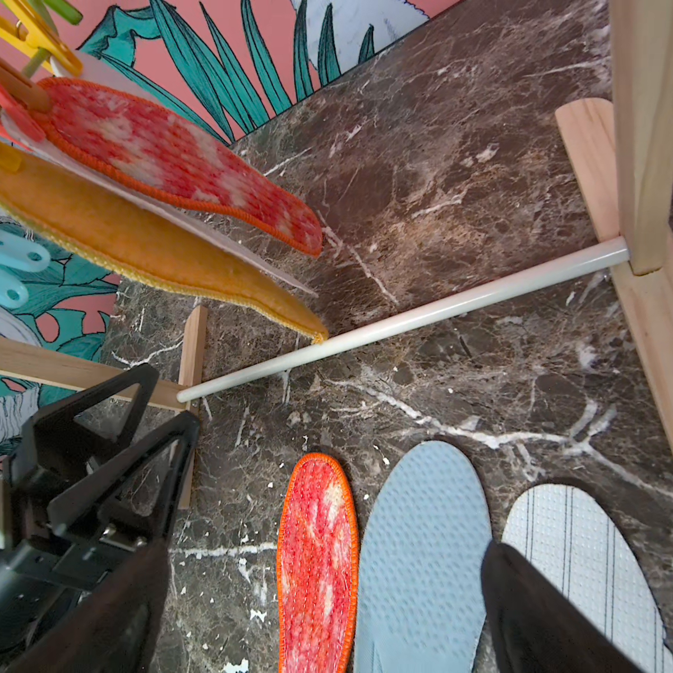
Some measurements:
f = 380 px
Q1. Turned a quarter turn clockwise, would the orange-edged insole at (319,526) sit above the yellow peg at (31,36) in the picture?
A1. No

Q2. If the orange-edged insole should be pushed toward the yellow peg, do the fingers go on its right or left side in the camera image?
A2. Right

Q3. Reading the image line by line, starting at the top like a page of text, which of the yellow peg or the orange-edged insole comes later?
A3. The orange-edged insole

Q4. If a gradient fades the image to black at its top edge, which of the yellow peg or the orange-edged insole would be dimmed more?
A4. The yellow peg

